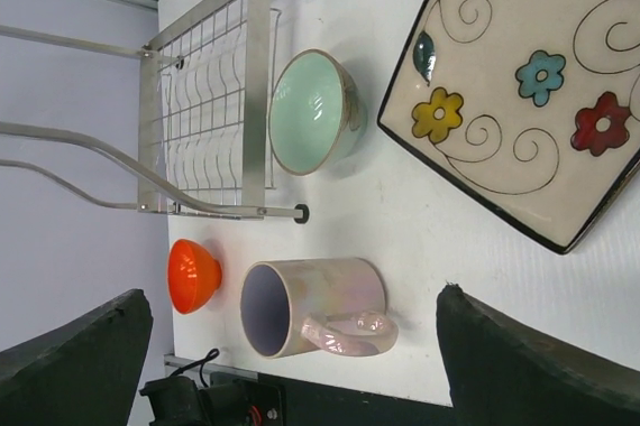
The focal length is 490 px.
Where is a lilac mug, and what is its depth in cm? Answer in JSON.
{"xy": [313, 299], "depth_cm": 40.9}
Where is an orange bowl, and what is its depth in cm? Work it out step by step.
Pixel: (194, 271)
Opposite edges: (194, 242), (194, 311)
Size in the image = 311 - 242 = 69 px
Real size ≈ 10.0 cm
Distance = focal length · real size / size in the image = 490 · 10.0 / 69 = 71.0 cm
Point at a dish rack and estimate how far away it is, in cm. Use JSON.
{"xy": [184, 174], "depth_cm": 76.7}
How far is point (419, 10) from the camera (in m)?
0.405
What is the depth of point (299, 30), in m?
0.580
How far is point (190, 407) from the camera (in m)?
0.605
